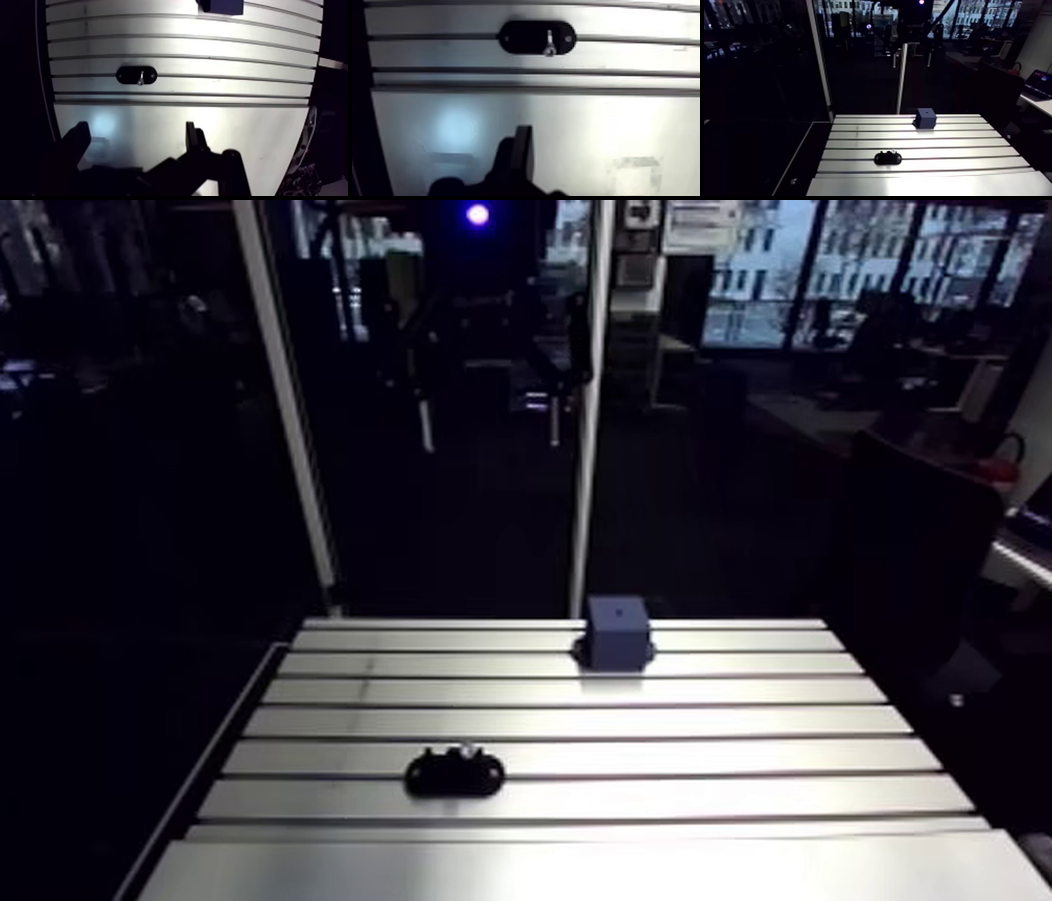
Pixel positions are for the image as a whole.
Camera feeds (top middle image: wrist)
(1) How far should the jaws open to grab the black oval holder at pixel (x=518, y=37), in inches? Leave out the unit.
Solution: 1.8
(2) Compute the norm of the vector from the desk at pixel (x=634, y=1) to the black oval holder at pixel (x=518, y=37). Answer in inches. Leave out the unit.
Solution: 6.5
(3) How big is the black oval holder at pixel (x=518, y=37) along its longest side, in inches? Leave out the unit.
Solution: 4.3
(4) Find the distance between the desk at pixel (x=634, y=1) and the camera. Answer in inches. Leave out the unit.
Solution: 19.3
(5) Estimate the camera's range to the black oval holder at pixel (x=518, y=37). Answer in inches. Leave out the unit.
Solution: 19.3
